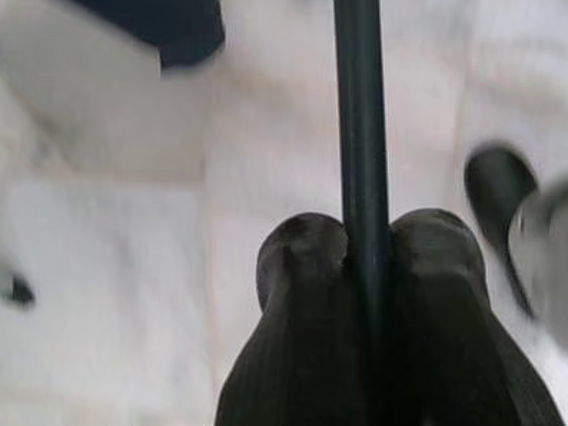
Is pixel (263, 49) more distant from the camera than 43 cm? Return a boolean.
True
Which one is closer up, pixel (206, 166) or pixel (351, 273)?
Pixel (351, 273).
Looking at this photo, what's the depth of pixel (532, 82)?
56.3 cm.
